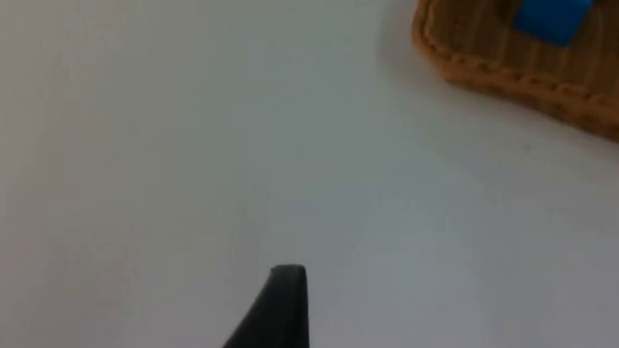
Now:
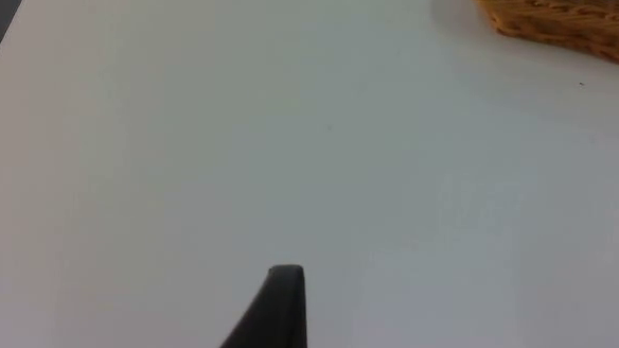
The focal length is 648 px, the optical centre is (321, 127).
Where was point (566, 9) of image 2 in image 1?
[518, 77]
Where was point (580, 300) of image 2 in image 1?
out of view
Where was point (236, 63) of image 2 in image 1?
[165, 106]
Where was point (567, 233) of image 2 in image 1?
[503, 325]
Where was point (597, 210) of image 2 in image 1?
[534, 298]
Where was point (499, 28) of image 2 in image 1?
[447, 78]
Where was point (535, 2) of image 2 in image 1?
[487, 66]
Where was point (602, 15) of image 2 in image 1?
[553, 86]
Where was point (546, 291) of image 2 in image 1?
out of view
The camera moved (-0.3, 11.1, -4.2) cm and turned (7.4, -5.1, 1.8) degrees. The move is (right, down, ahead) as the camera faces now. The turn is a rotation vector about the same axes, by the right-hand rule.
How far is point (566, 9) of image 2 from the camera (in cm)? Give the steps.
In image 1: (518, 77)
Lens distortion: small
Without the rotation = (518, 77) rotated by (-7.4, 5.1, -1.8) degrees = (582, 153)
Shift in y = 153 − 9 = 144 px
Pixels from centre = 153 − 127 = 26 px
Depth = (focal length × move down − pixels from centre × move ahead) / shift = (648 × 11.1 − 26 × (-4.2)) / 144 = (7192.8 − (-109.2)) / 144 = 7302 / 144 = 50.7 cm
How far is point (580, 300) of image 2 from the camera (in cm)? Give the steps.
In image 1: out of view, so can't triangulate
Depth ≈ 41.8 cm
